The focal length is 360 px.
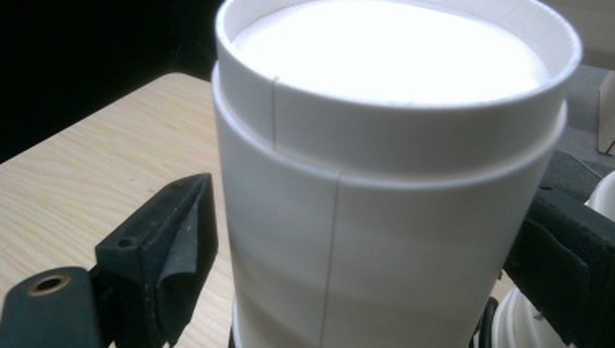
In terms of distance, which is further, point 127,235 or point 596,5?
point 596,5

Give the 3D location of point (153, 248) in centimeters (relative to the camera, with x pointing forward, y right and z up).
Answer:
(6.6, -2.8, -1.3)

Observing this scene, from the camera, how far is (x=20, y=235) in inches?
13.95

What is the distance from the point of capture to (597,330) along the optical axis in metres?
0.06

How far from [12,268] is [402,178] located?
40.3 centimetres

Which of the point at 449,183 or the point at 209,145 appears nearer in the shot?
the point at 449,183

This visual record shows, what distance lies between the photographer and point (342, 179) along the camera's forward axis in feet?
0.16

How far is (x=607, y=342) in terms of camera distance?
0.06 m

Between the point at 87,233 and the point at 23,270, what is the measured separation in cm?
5.5

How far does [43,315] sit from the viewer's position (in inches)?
2.12

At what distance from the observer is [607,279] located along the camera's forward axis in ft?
0.20

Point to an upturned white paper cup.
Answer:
(392,168)

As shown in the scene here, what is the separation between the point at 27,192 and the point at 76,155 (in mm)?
66

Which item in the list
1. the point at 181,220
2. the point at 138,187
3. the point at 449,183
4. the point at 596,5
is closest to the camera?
the point at 449,183

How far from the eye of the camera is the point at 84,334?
51mm

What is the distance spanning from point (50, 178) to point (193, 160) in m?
0.16

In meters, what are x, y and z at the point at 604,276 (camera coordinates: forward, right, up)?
(0.062, 0.053, -0.018)

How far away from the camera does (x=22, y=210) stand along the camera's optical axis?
37.7 cm
